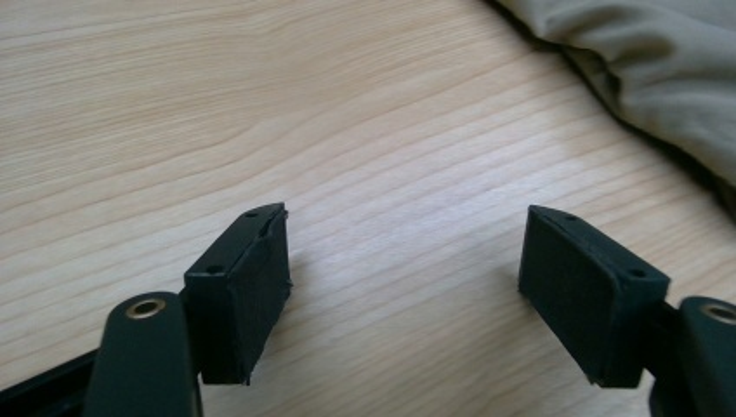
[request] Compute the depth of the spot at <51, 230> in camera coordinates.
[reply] That's 0.115 meters.
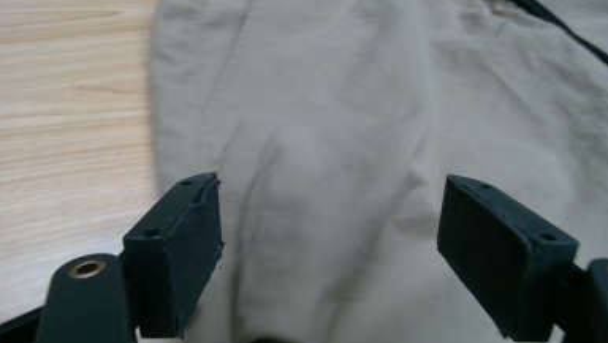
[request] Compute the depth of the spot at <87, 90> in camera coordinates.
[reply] That's 0.159 meters.
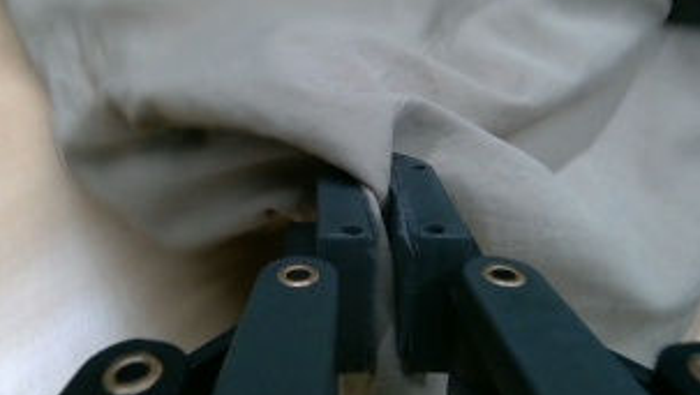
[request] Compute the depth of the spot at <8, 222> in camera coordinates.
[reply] That's 0.200 meters.
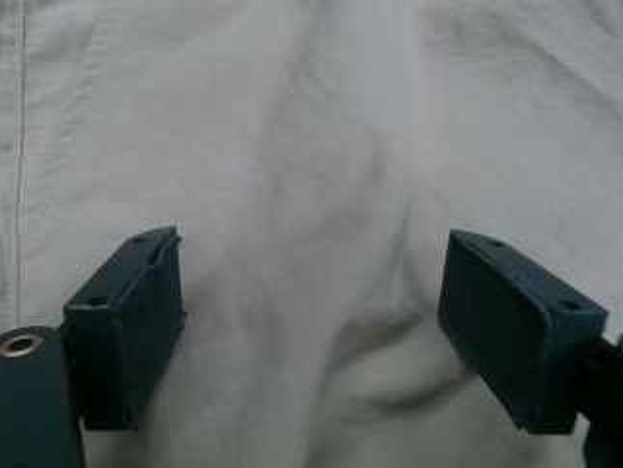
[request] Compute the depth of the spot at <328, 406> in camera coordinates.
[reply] That's 0.091 meters.
